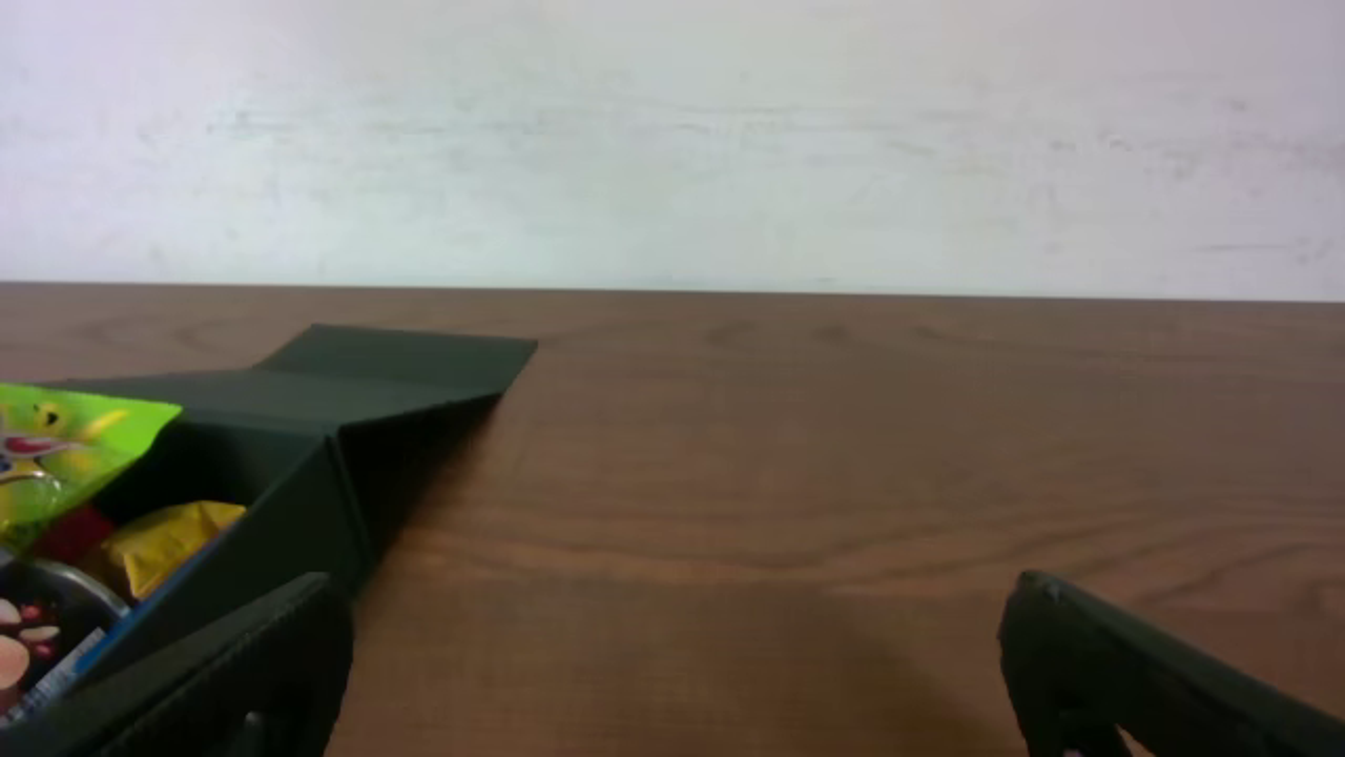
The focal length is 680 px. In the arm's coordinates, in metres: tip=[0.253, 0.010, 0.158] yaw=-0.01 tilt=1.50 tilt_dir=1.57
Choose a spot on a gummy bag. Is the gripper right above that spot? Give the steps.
Gummy bag: pixel (76, 434)
Spot straight below the gripper: below the image
Error right in the image ~ -0.228 m
Error up in the image ~ 0.146 m
Image right, in the arm's axes = (cos(yaw), sin(yaw)) = (cos(-0.01), sin(-0.01)) = (1.000, -0.010)
Image up, in the arm's axes = (-sin(yaw), cos(yaw)) = (0.010, 1.000)
Move = error right * image right + error up * image up = -0.228 * (1.000, -0.010) + 0.146 * (0.010, 1.000) = (-0.227, 0.148) m
Goal = tip + move = (0.253, 0.010) + (-0.227, 0.148) = (0.026, 0.158) m
Length of the move = sqrt((-0.227)**2 + 0.148**2) = 0.271 m
Lined up (within 0.02 m)? 0.271 >= 0.02, so no
